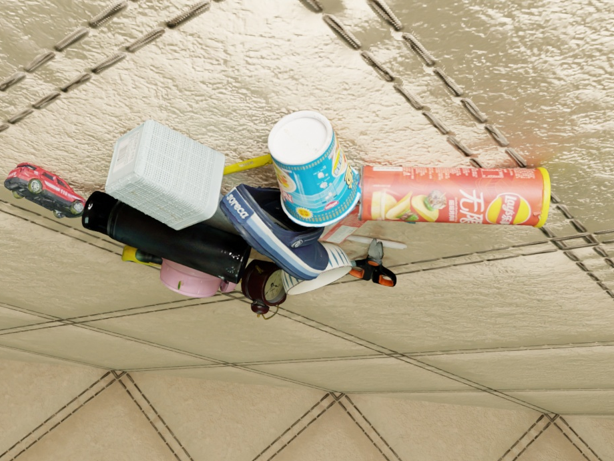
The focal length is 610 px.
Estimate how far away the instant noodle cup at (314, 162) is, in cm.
68.5
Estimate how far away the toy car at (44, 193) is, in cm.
86.8
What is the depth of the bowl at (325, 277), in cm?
100.1
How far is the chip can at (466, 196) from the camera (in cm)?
73.8
